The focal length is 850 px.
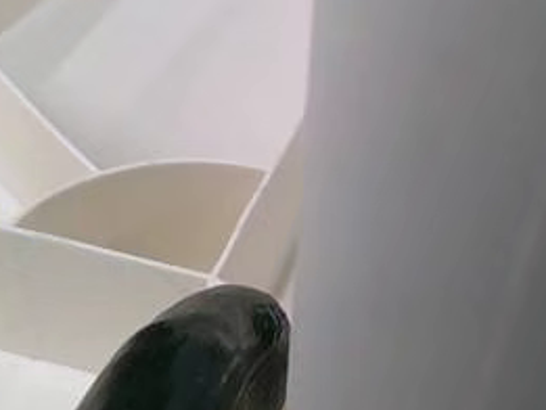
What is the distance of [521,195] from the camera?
47 mm

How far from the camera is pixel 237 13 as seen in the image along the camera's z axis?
0.247 m

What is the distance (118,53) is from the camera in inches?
9.07

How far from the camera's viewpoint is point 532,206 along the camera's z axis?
0.047m

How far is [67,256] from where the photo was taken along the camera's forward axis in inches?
5.56

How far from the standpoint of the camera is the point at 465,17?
0.147ft

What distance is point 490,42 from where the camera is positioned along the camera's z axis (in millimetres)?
44

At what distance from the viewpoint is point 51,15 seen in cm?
24.4
